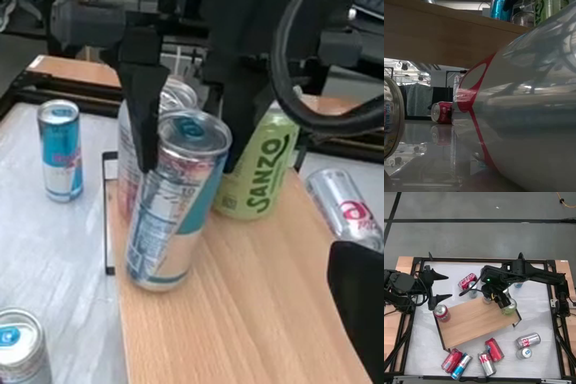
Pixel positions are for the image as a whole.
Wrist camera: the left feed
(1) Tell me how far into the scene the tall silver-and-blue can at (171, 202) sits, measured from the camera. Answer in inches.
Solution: 12.1 inches
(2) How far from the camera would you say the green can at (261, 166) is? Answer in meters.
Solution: 0.391 meters
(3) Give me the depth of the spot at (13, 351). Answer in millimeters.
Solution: 334 millimeters
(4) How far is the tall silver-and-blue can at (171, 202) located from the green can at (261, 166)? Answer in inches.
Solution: 4.4 inches
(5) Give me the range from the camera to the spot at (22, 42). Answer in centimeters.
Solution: 268.7 centimeters
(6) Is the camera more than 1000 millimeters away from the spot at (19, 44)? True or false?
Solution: true
